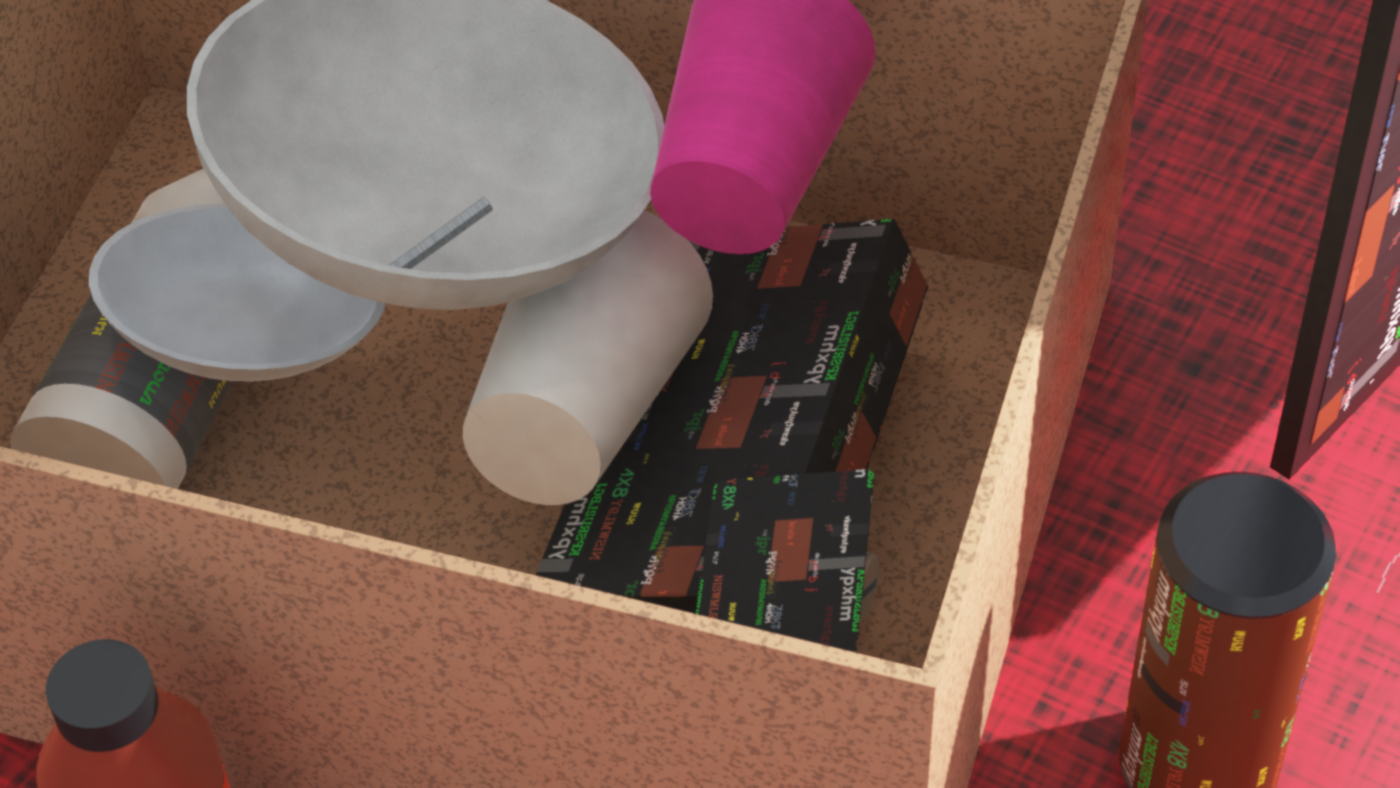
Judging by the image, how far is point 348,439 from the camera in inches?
40.93

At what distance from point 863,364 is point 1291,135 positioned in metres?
0.246

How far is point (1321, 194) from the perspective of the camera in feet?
3.627

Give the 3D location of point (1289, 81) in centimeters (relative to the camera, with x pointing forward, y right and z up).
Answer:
(114.4, 23.8, 12.6)

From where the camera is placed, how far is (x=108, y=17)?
1101mm

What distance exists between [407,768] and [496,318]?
0.749 feet

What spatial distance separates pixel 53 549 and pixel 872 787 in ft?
0.844

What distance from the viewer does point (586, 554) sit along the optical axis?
3.138 feet

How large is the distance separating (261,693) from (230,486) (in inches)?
6.05

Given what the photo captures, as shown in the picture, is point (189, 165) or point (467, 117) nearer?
point (467, 117)

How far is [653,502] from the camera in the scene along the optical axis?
3.151 feet

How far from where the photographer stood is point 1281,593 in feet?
2.724

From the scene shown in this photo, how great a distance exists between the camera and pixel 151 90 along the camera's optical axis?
115.3 centimetres

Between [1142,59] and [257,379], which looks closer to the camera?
[257,379]

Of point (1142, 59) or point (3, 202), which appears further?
point (1142, 59)

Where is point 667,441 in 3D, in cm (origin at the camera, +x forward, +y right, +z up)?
(97.8, -1.1, -1.6)

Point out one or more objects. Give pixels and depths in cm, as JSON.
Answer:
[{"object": "card", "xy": [789, 555], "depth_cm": 90.0}]

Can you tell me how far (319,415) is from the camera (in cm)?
104.7
